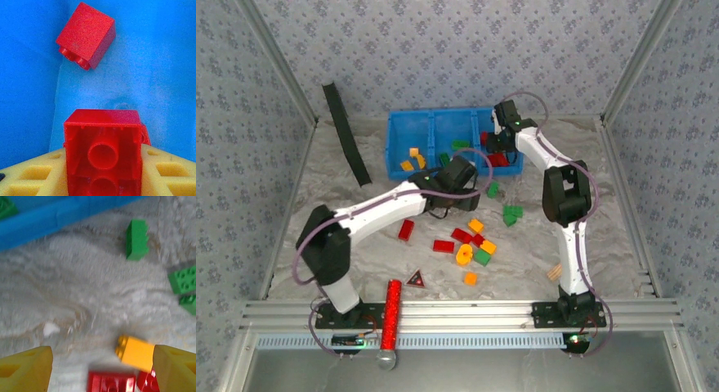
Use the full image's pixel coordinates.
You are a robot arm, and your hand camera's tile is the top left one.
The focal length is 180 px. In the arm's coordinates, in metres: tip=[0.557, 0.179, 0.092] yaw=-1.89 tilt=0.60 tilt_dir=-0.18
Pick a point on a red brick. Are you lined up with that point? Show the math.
Red brick: at (102, 130)
Where the gripper would land if lowered straight down: (104, 154)
Error right in the image ≈ 0.002 m
Error up in the image ≈ 0.014 m
Image right, in the arm's axes = (cos(yaw), sin(yaw)) = (cos(-1.89), sin(-1.89)) = (-0.314, -0.949)
Image up, in the arm's axes = (-sin(yaw), cos(yaw)) = (0.949, -0.314)
Move = error right · image right + error up · image up = 0.002 · (-0.314, -0.949) + 0.014 · (0.949, -0.314) = (0.013, -0.006) m
Goal = tip + move = (0.557, 0.179) + (0.013, -0.006) = (0.570, 0.173) m
Length of the move = √(0.013² + (-0.006)²) = 0.014 m
Lined up (within 0.02 m)? 0.014 < 0.02, so yes
